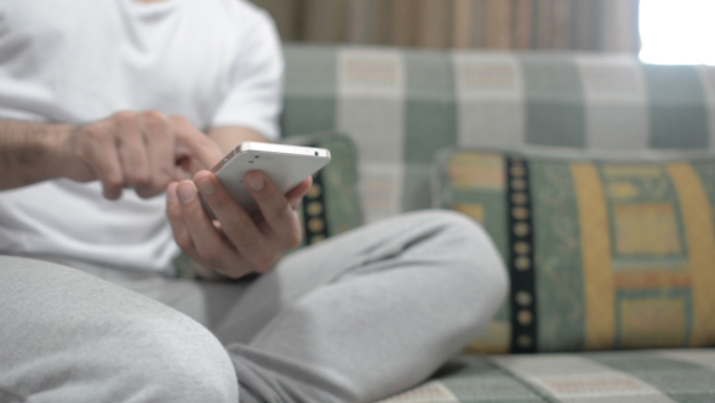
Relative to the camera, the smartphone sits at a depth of six hundred fifty-two millimetres.
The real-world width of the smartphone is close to sixty-two millimetres.
